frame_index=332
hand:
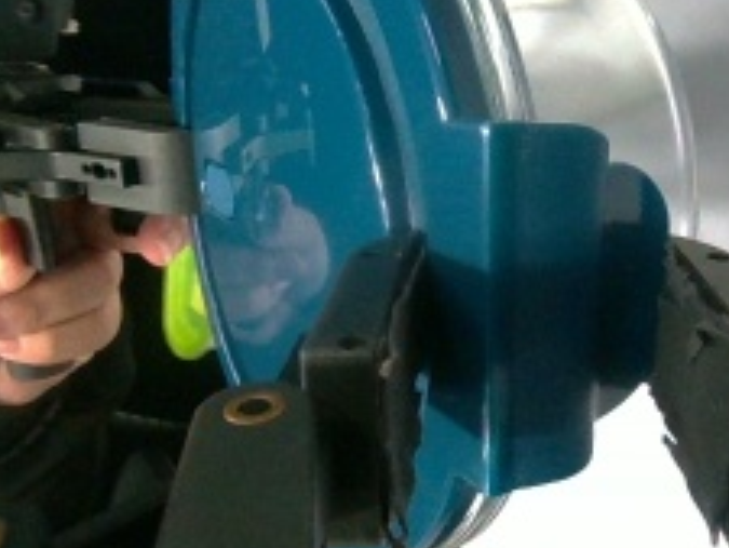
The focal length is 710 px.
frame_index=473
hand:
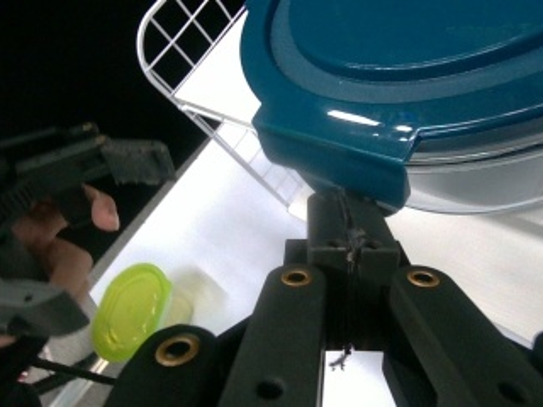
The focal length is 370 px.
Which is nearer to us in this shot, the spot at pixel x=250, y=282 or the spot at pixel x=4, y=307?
spot at pixel x=4, y=307
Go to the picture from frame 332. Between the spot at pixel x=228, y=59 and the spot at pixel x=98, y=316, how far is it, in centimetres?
13.9
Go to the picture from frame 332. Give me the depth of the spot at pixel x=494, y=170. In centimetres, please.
7.9
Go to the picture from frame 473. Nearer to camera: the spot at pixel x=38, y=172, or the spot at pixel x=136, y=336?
spot at pixel x=38, y=172
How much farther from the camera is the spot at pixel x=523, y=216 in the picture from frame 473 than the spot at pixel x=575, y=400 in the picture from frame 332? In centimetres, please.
19.8
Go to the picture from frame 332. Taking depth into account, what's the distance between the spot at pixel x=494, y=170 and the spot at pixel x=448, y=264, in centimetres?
1.5
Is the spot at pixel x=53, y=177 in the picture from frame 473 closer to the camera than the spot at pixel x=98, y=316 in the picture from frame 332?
yes
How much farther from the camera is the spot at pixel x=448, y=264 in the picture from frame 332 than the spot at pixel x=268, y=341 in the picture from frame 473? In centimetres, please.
3.3
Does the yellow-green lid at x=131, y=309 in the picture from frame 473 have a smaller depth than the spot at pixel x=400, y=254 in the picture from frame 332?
no
